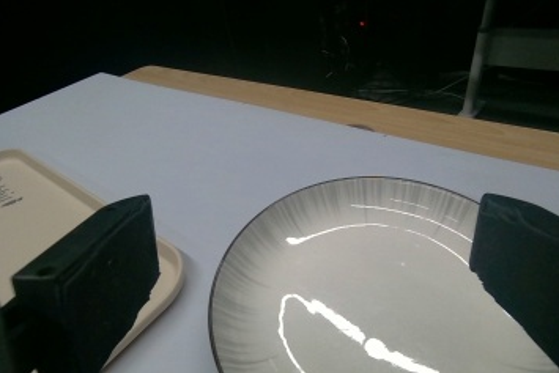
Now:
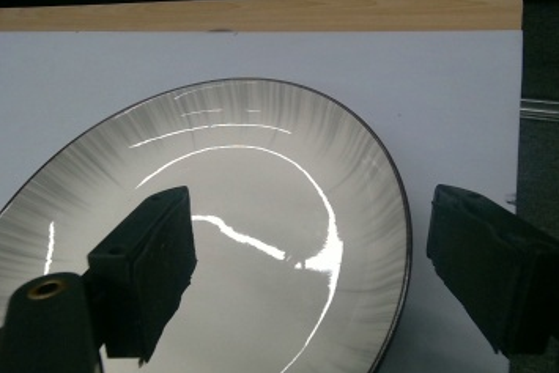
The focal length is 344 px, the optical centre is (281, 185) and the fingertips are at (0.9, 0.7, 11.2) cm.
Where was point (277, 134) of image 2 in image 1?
[440, 229]
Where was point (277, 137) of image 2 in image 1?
[440, 231]
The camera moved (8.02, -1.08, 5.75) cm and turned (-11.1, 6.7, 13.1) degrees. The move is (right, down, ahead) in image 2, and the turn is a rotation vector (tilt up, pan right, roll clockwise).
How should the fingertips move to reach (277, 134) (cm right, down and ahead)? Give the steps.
In image 1: (440, 229)
Lens distortion: small
Without the rotation = (440, 229) rotated by (11.1, -6.7, -13.1) degrees = (392, 131)
Shift in x = 392 - 277 = 115 px
Pixels from centre = 392 - 281 = 111 px
Depth = (focal length × move right - pixels from centre × move ahead) / shift = (344 × 8.02 - 111 × 5.75) / 115 = (2758.88 - 638.25) / 115 = 2120.63 / 115 = 18.4 cm
Right of the camera = (x - centre x) × depth / focal length = (277 - 281) × 18.4 / 344 = -0.2 cm
Down from the camera = (y - centre y) × depth / focal length = (134 - 185) × 18.4 / 344 = -2.7 cm
Offset = (right, down, depth) - fingertips = (-0.2, -2.7, 18.4) - (0.9, 0.7, 11.2) = (-1.1, -3.4, 7.2) cm
Between the fingers? no
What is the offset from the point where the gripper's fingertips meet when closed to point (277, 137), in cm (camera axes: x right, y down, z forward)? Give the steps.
In image 1: (440, 231)
Lens distortion: small
Without the rotation = (440, 231) rotated by (11.1, -6.7, -13.1) degrees = (393, 133)
Shift in x = 393 - 277 = 116 px
Pixels from centre = 393 - 281 = 112 px
Depth = (focal length × move right - pixels from centre × move ahead) / shift = (344 × 8.02 - 112 × 5.75) / 116 = (2758.88 - 644) / 116 = 2114.88 / 116 = 18.2 cm
Right of the camera = (x - centre x) × depth / focal length = (277 - 281) × 18.2 / 344 = -0.2 cm
Down from the camera = (y - centre y) × depth / focal length = (137 - 185) × 18.2 / 344 = -2.5 cm
Offset = (right, down, depth) - fingertips = (-0.2, -2.5, 18.2) - (0.9, 0.7, 11.2) = (-1.1, -3.2, 7.0) cm
Between the fingers? no
